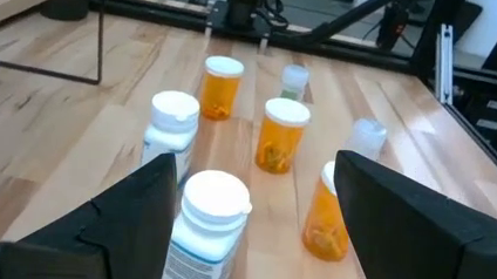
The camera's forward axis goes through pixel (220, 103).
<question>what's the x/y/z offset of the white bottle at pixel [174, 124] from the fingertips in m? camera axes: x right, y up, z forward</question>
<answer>(-0.046, 0.002, 0.188)</answer>
